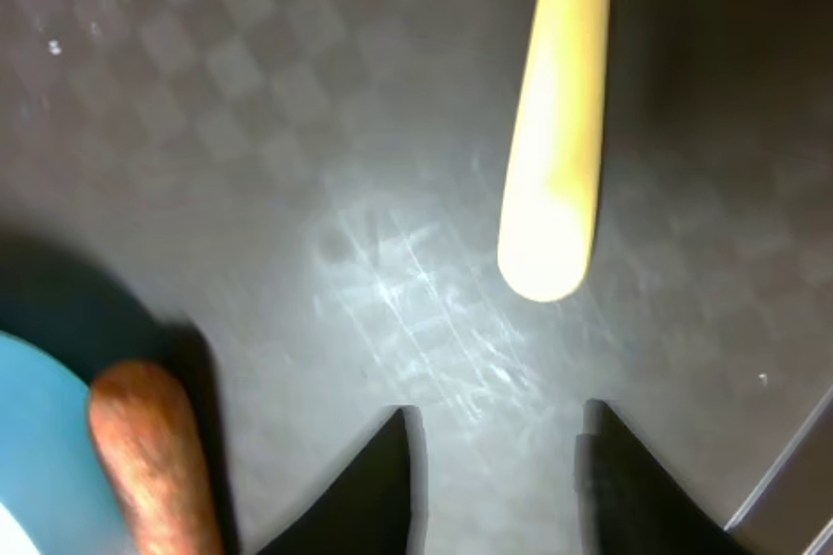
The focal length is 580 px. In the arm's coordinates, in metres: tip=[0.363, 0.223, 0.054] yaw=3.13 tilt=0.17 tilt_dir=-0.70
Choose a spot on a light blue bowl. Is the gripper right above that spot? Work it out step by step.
Light blue bowl: at (6, 400)
Spot straight below the gripper: (521, 297)
Offset right in the picture ≈ -0.142 m
Offset up in the picture ≈ -0.032 m
Picture right, in the arm's axes = (cos(yaw), sin(yaw)) = (cos(3.13), sin(3.13)) = (-1.000, 0.012)
Picture up, in the arm's axes = (-sin(yaw), cos(yaw)) = (-0.012, -1.000)
Move = offset right · picture right + offset up · picture up = -0.142 · (-1.000, 0.012) + (-0.032) · (-0.012, -1.000) = (0.142, 0.030) m
Target = tip + move = (0.363, 0.223) + (0.142, 0.030) = (0.505, 0.253) m
Length of the move = √(0.142² + 0.030²) = 0.145 m
Lined up (within 0.02 m)? 0.145 ≥ 0.02, so no
